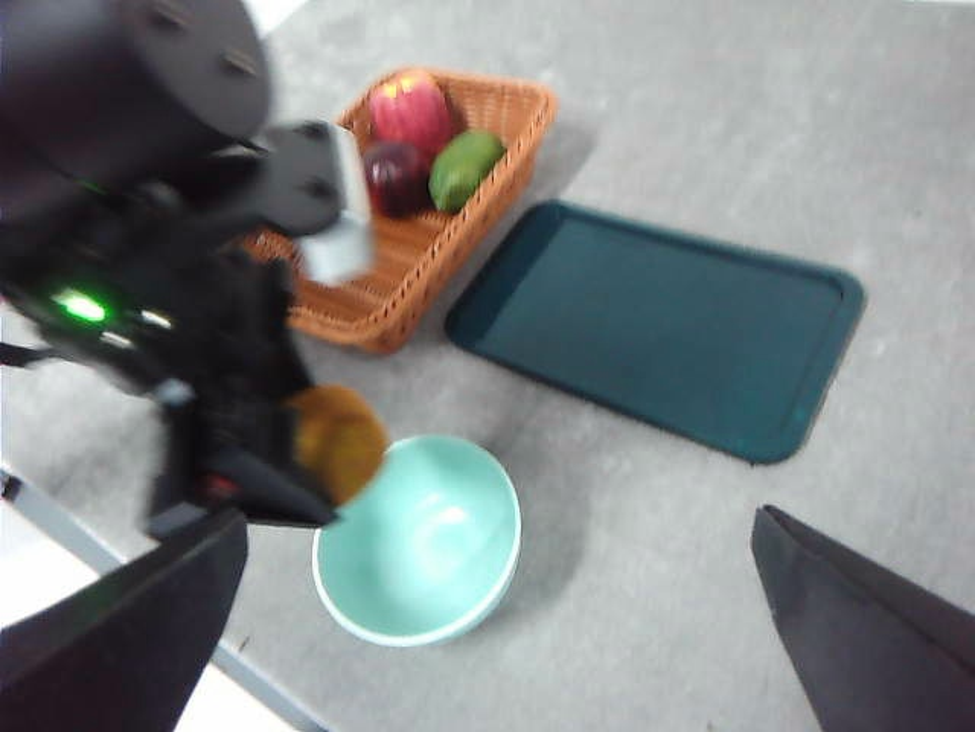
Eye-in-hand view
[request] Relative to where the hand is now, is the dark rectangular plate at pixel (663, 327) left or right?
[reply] right
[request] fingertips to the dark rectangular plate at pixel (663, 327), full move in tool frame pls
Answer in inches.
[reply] right: 4.5; down: 3.1; forward: 14.0
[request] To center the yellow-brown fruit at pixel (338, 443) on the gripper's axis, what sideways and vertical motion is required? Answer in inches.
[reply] left: 2.8; down: 2.7
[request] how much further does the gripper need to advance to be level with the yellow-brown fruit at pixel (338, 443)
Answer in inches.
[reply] 6.5
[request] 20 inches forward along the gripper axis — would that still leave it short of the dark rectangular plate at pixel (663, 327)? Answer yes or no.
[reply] No
